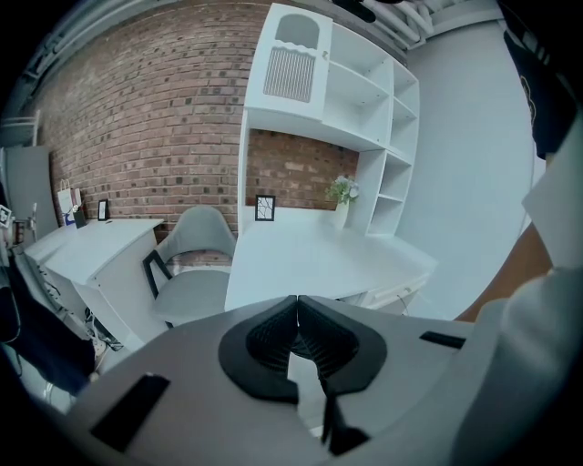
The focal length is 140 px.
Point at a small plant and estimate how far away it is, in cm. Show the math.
Location: (342, 191)
Edges: (332, 185), (357, 196)
Apparent span = √((357 − 332)² + (196 − 185)²) = 27 px
Actual span ≈ 14.1 cm
Distance = focal length × actual span ÷ apparent span = 140 × 14.1 ÷ 27 = 73.1 cm
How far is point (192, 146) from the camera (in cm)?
58.7
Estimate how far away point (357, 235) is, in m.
0.767
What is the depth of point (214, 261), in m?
0.892
